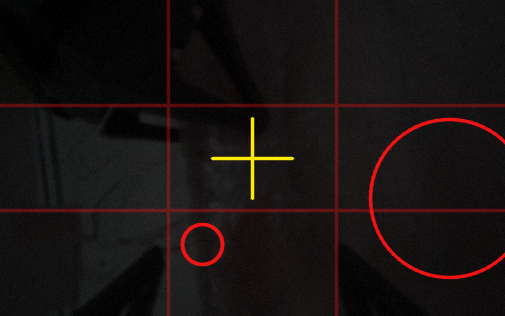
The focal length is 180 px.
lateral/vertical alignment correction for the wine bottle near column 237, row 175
left: 1 centimetre, up: 3 centimetres
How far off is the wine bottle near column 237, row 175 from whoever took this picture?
11 centimetres
